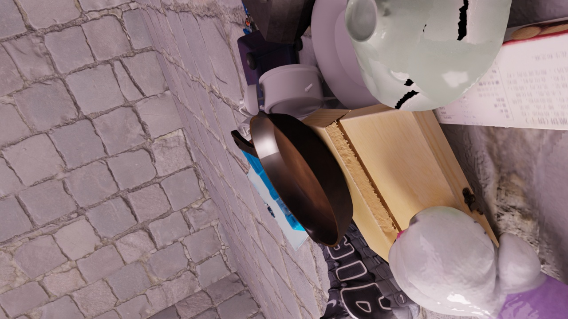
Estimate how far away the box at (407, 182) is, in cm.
53.4
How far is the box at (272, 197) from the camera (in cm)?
91.2
